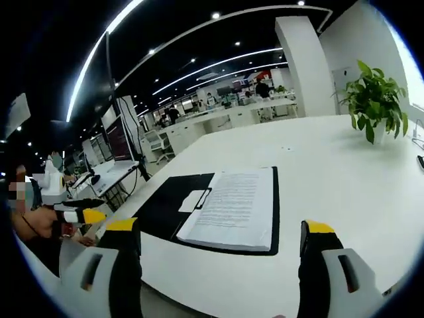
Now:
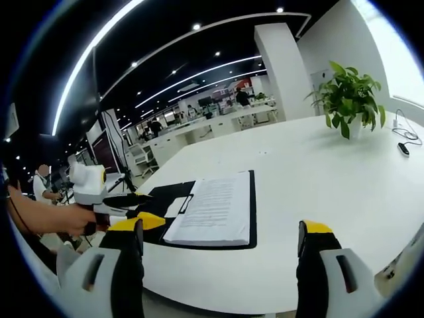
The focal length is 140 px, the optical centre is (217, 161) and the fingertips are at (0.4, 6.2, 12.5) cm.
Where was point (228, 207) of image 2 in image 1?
[250, 206]
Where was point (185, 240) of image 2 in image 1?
[201, 240]
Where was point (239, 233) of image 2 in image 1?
[261, 238]
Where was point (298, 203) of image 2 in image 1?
[322, 206]
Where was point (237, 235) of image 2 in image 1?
[259, 240]
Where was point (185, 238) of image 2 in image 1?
[201, 238]
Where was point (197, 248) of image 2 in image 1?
[214, 250]
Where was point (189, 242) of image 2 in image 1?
[205, 243]
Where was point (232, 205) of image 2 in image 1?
[254, 204]
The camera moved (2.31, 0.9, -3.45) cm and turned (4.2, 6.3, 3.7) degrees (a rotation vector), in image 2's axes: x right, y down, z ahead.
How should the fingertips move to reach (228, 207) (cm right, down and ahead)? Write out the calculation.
Same point in image 1: (250, 206)
Lens distortion: too large to triangulate
Depth by eye ≈ 36.1 cm
Right of the camera ≈ 3.0 cm
Down from the camera ≈ 12.1 cm
Offset = (right, down, depth) - fingertips = (3.0, 12.1, 36.1) - (0.4, 6.2, 12.5) = (2.6, 5.9, 23.6) cm
Between the fingers? no
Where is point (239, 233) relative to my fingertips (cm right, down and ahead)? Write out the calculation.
Same point in image 1: (261, 238)
Lens distortion: too large to triangulate
Depth by eye ≈ 26.7 cm
Right of the camera ≈ 4.6 cm
Down from the camera ≈ 15.2 cm
Offset = (right, down, depth) - fingertips = (4.6, 15.2, 26.7) - (0.4, 6.2, 12.5) = (4.2, 9.0, 14.2) cm
Between the fingers? no
